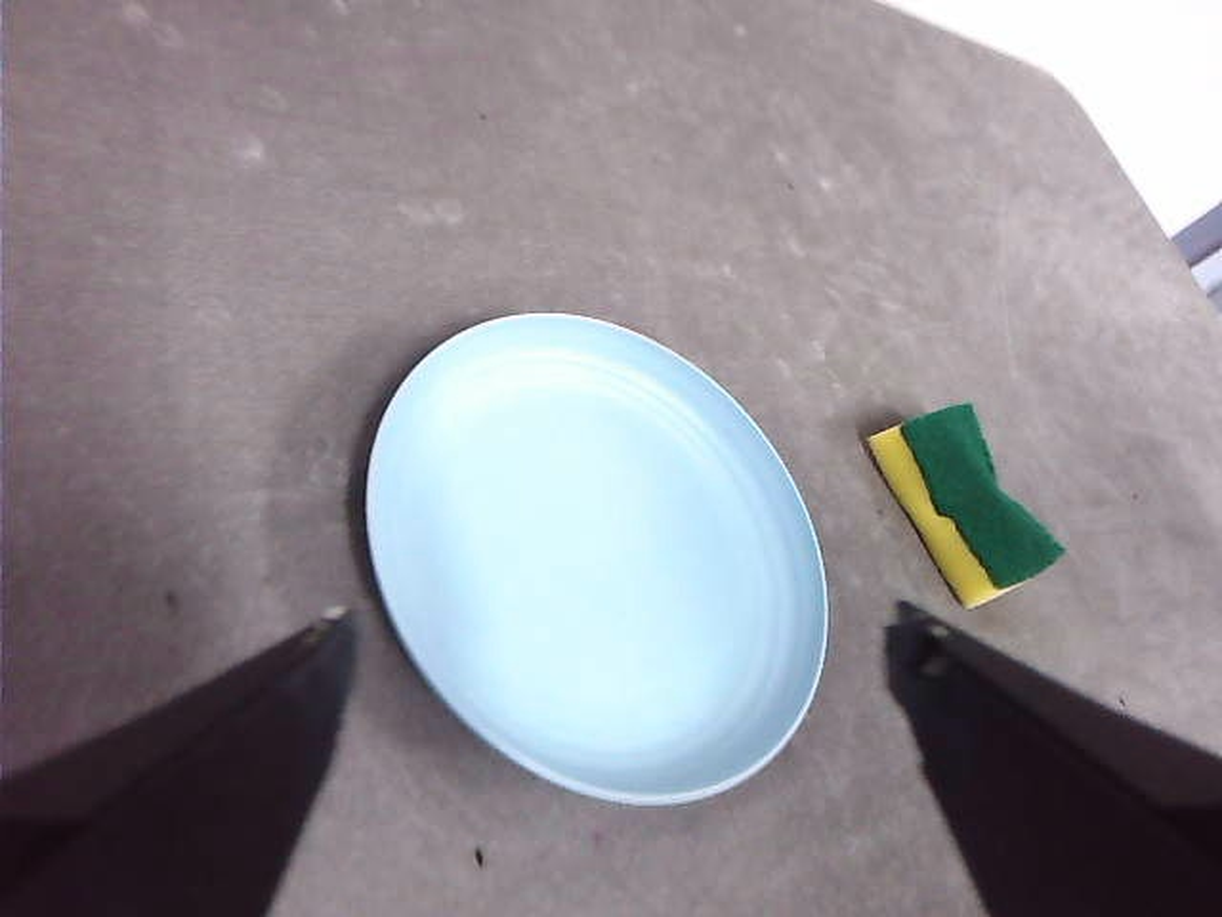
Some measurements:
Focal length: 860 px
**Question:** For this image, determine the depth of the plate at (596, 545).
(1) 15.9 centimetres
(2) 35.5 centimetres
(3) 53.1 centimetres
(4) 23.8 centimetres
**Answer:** 2

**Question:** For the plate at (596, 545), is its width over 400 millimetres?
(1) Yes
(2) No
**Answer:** 2

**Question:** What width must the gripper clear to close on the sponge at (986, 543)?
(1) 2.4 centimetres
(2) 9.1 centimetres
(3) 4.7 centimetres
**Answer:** 3

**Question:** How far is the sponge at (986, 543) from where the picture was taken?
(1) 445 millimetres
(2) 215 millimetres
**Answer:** 1

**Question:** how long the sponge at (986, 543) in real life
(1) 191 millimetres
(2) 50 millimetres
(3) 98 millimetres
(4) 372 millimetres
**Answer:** 3

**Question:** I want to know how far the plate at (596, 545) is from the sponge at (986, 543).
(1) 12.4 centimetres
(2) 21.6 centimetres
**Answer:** 2

